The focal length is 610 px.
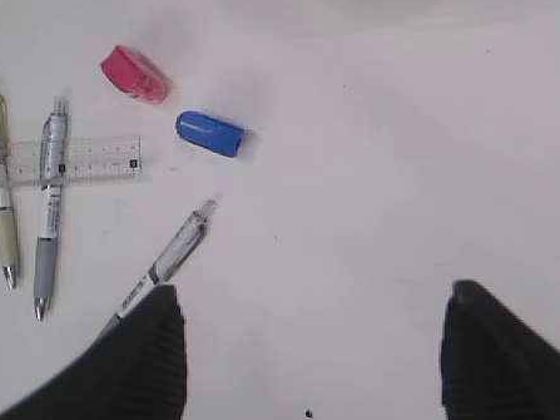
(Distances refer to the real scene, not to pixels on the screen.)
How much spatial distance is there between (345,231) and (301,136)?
6.7 cm

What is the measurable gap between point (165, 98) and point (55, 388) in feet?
1.136

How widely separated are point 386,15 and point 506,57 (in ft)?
0.257

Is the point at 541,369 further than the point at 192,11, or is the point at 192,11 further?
the point at 192,11

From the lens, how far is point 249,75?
0.400 meters

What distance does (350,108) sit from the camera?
0.386 m

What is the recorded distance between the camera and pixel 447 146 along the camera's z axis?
1.226ft

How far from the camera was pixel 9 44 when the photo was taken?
1.438 feet

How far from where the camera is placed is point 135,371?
9.3cm

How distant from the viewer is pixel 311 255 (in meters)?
0.395

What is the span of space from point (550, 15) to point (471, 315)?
31.8 centimetres

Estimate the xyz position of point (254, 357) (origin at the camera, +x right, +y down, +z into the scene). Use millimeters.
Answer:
(-16, 95, 406)

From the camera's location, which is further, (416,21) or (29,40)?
(29,40)

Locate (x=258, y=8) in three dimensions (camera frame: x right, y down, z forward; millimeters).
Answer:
(-14, -132, 398)

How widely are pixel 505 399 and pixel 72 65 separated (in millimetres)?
403

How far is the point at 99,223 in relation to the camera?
0.427m

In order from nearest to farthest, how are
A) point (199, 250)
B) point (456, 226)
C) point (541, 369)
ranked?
1. point (541, 369)
2. point (456, 226)
3. point (199, 250)

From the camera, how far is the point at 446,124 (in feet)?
1.225

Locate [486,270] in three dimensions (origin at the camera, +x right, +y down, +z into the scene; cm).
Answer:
(12.6, 3.7, 37.2)

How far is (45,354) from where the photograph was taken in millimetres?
439

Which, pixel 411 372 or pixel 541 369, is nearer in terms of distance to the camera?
pixel 541 369

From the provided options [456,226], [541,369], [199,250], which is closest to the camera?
[541,369]
